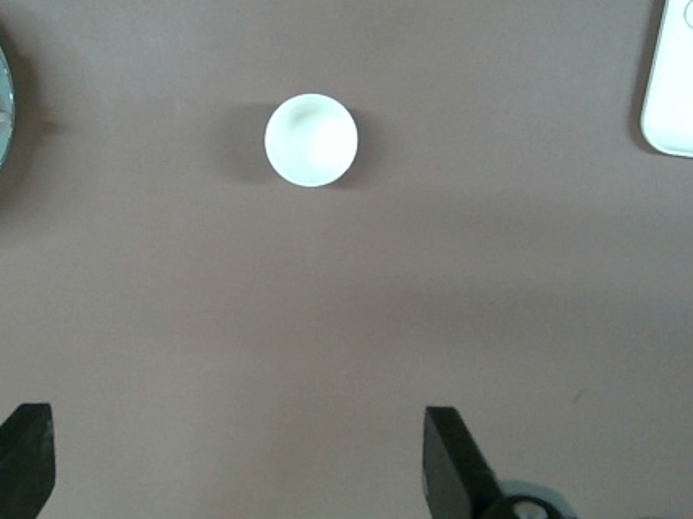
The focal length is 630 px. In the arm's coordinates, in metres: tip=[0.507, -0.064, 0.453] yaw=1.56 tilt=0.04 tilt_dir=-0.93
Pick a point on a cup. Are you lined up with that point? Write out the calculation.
Cup: pixel (310, 132)
Where the gripper would land: (281, 214)
Offset right in the image ≈ 0.028 m
Offset up in the image ≈ 0.080 m
Image right, in the arm's axes = (cos(yaw), sin(yaw)) = (cos(1.56), sin(1.56)) = (0.011, 1.000)
Image up, in the arm's axes = (-sin(yaw), cos(yaw)) = (-1.000, 0.011)
Move = offset right × image right + offset up × image up = 0.028 × (0.011, 1.000) + 0.080 × (-1.000, 0.011) = (-0.080, 0.029) m
Goal = tip + move = (0.507, -0.064) + (-0.080, 0.029) = (0.427, -0.035) m
Length of the move = √((-0.080)² + 0.029²) = 0.085 m
Lined up (within 0.02 m)? 0.085 ≥ 0.02, so no
